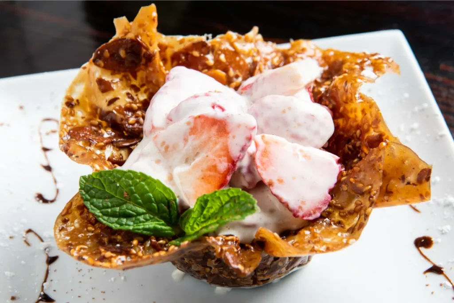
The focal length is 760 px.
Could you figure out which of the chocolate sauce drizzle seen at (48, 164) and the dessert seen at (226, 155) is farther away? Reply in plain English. Given the chocolate sauce drizzle seen at (48, 164) and the dessert seen at (226, 155), the farther one from the lens is the chocolate sauce drizzle.
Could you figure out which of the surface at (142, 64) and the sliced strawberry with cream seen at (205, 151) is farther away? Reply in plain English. Given the surface at (142, 64) and the sliced strawberry with cream seen at (205, 151), the farther one from the lens is the surface at (142, 64).
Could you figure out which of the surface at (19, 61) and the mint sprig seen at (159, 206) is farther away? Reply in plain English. Given the surface at (19, 61) and the mint sprig seen at (159, 206), the farther one from the lens is the surface at (19, 61).
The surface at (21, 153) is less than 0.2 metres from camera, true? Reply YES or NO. NO
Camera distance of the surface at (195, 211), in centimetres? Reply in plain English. The estimated depth of the surface at (195, 211) from the camera is 24.9 centimetres.
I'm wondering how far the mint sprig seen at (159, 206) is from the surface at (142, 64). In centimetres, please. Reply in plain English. The Euclidean distance from the surface at (142, 64) to the mint sprig seen at (159, 206) measures 8.2 centimetres.
